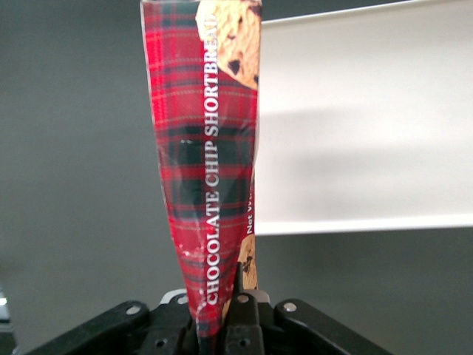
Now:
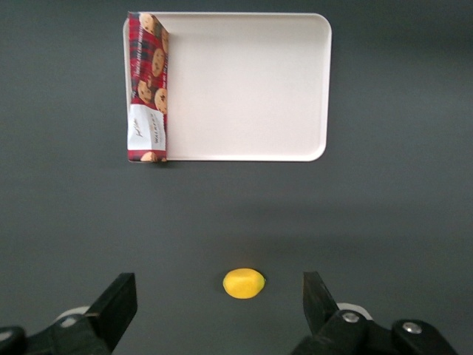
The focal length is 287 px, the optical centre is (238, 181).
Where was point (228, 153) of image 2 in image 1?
[350, 218]
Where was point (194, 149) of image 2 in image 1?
[298, 214]
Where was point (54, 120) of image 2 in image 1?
[109, 189]
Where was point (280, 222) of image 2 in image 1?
[431, 309]
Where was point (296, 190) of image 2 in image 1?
[458, 265]
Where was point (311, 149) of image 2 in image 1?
out of view
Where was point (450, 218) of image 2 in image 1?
out of view
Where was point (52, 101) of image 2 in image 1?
[104, 165]
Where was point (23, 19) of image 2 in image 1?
[60, 63]
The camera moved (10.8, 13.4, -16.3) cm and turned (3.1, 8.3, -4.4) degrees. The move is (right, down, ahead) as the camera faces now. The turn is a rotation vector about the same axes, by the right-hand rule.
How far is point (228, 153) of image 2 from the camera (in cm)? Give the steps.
In image 1: (350, 218)
Lens distortion: small
Without the rotation = (350, 218) rotated by (-3.1, -8.3, 4.4) degrees = (302, 239)
Parallax in y = 239 - 153 = 86 px
Pixels from centre = 239 - 181 = 58 px
Depth = (focal length * move down - pixels from centre * move ahead) / parallax = (287 * 13.4 - 58 * (-16.3)) / 86 = (3845.8 - (-945.4)) / 86 = 4791.2 / 86 = 55.7 cm
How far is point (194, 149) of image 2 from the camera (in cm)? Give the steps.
In image 1: (298, 214)
Lens distortion: small
Without the rotation = (298, 214) rotated by (-3.1, -8.3, 4.4) degrees = (253, 232)
Parallax in y = 232 - 149 = 83 px
Pixels from centre = 232 - 181 = 51 px
Depth = (focal length * move down - pixels from centre * move ahead) / parallax = (287 * 13.4 - 51 * (-16.3)) / 83 = (3845.8 - (-831.3)) / 83 = 4677.1 / 83 = 56.4 cm
